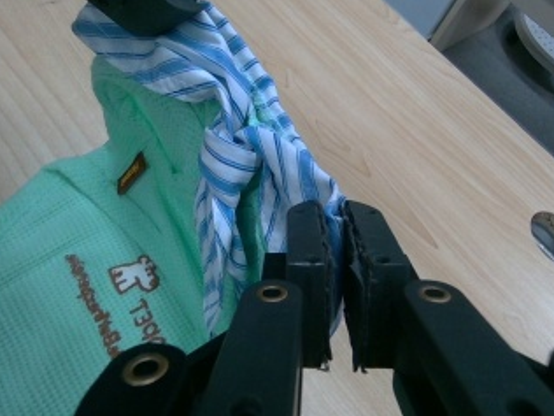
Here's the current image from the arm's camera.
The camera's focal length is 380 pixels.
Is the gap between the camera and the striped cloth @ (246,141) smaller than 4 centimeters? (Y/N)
N
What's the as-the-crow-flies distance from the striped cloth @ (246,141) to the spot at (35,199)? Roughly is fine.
The distance of the striped cloth @ (246,141) from the spot at (35,199) is about 17 centimeters.
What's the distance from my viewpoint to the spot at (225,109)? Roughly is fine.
The depth of the spot at (225,109) is 10 centimeters.
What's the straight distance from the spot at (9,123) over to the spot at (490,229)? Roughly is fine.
The distance from the spot at (9,123) to the spot at (490,229) is 34 centimeters.
